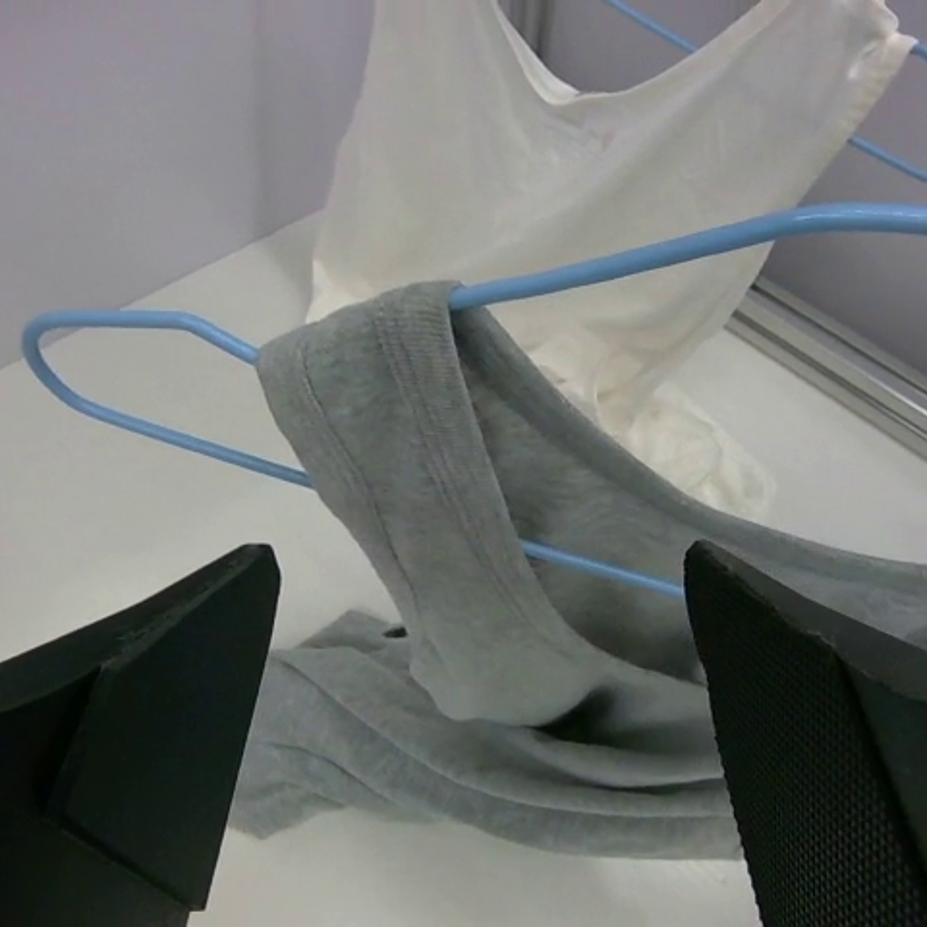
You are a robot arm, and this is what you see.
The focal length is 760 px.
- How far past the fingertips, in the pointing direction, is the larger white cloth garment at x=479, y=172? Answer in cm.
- 40.5 cm
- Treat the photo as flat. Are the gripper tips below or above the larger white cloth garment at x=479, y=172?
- below
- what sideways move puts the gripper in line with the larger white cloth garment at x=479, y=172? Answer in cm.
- right by 0.2 cm
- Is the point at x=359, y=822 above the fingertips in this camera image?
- no
